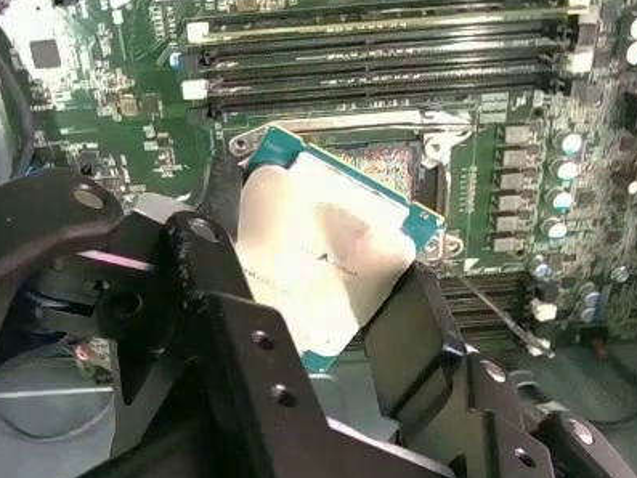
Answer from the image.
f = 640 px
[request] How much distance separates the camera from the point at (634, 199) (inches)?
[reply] 11.8 in, roughly.
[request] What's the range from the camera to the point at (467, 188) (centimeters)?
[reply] The camera is 29.1 cm from the point at (467, 188).
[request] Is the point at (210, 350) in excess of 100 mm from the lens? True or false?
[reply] False.
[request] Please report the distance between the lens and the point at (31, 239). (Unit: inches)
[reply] I'd say 3.4 in.
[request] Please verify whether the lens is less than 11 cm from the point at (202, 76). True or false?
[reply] False.
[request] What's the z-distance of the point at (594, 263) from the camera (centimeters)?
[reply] Roughly 31.5 cm from the viewpoint.
